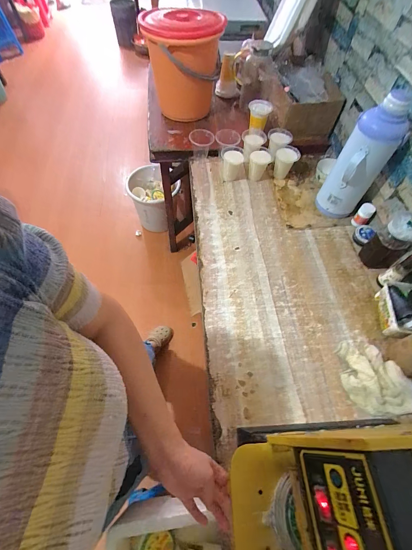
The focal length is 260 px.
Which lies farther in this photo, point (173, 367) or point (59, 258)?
point (173, 367)

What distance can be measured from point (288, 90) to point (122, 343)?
111.9 centimetres

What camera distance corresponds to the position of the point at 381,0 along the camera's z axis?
0.784 m

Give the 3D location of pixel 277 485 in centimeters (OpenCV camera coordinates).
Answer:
(10.7, 31.9, 39.7)

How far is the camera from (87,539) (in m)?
0.223

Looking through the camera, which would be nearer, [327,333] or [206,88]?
[327,333]

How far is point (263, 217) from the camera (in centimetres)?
90.3

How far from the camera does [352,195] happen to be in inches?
32.77

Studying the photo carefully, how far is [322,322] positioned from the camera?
727mm

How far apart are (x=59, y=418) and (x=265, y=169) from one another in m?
0.981

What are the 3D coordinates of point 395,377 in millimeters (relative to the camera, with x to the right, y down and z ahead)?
(450, 243, 634)

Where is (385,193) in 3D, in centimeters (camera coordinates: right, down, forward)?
(55.0, -25.0, 82.7)

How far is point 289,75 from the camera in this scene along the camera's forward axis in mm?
1051

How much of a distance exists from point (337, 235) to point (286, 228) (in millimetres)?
164

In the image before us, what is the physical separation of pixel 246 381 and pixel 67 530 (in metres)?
0.478

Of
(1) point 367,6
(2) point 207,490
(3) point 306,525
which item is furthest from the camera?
(1) point 367,6

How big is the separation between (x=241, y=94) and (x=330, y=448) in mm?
1417

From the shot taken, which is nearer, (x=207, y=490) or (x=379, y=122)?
(x=207, y=490)

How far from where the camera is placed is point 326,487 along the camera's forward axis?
27.9cm

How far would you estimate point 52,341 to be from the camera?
23.6cm

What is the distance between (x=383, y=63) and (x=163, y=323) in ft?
4.603

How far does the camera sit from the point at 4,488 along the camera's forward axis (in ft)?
0.578

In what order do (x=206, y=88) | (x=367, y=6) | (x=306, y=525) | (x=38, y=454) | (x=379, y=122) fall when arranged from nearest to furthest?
1. (x=38, y=454)
2. (x=306, y=525)
3. (x=379, y=122)
4. (x=367, y=6)
5. (x=206, y=88)
